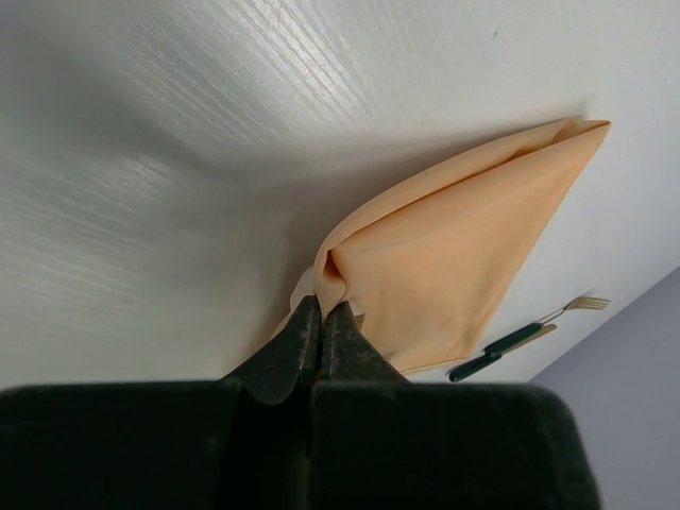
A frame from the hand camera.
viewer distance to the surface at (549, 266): 39cm
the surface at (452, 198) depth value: 21cm
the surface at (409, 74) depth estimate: 16cm
